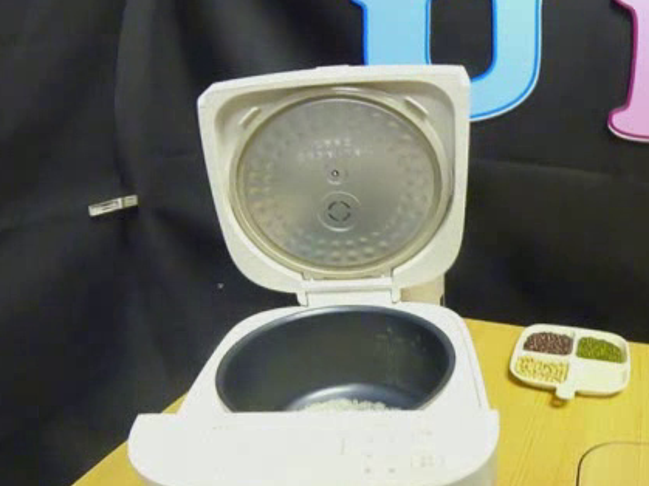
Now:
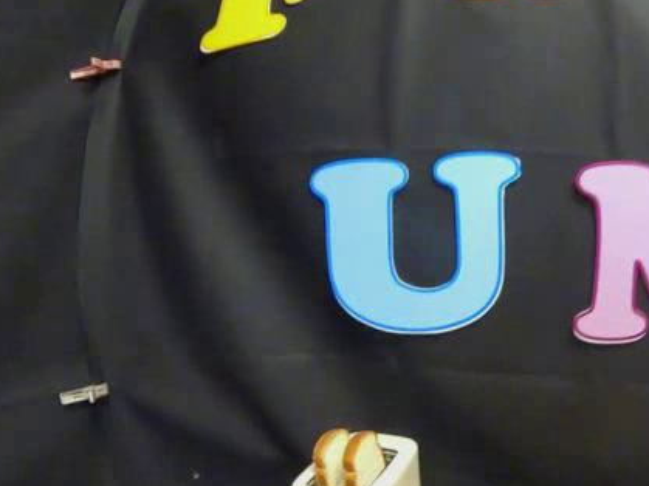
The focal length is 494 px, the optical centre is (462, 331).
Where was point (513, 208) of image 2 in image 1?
[550, 13]
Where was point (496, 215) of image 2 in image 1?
[533, 17]
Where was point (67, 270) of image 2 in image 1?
[103, 95]
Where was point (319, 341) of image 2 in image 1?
hidden
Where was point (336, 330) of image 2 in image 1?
hidden
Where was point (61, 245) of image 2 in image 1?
[98, 73]
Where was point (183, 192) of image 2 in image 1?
[223, 13]
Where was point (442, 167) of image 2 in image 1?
out of view
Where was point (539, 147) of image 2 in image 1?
out of view
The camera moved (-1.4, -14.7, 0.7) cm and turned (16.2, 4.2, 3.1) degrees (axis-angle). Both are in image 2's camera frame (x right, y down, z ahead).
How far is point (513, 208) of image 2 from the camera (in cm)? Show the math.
Same point in image 1: (550, 13)
Lens distortion: too large to triangulate
Estimated depth ≈ 70.8 cm
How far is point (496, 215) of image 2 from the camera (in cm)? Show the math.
Same point in image 1: (533, 17)
Lens distortion: too large to triangulate
Estimated depth ≈ 71.4 cm
